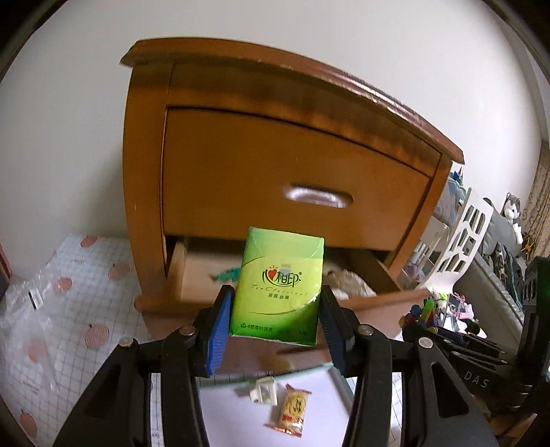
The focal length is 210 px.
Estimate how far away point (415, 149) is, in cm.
23.4
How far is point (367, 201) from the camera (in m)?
0.27
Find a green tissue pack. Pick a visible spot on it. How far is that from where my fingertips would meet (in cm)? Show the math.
Where the fingertips would meet: pixel (273, 291), depth ≈ 13.1 cm
Green tissue pack: pixel (280, 282), depth ≈ 11.0 cm
Ahead = object depth − fingertip depth = 11.0 − 13.1 = -2.1 cm
Right of the fingertips ≈ 0.4 cm
Down from the fingertips ≈ -1.0 cm
Total distance = √(ahead² + right² + down²) = √((-2.1)² + 0.4² + (-1.0)²) = 2.4 cm
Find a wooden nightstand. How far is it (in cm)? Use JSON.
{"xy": [261, 165], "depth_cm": 21.8}
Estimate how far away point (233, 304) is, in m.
0.11
